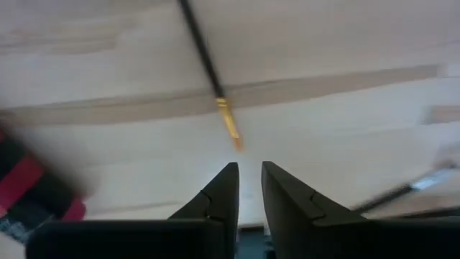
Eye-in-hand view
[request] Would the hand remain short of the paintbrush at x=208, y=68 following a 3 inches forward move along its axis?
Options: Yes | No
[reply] No
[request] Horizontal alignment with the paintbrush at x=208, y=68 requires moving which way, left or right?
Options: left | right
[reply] left
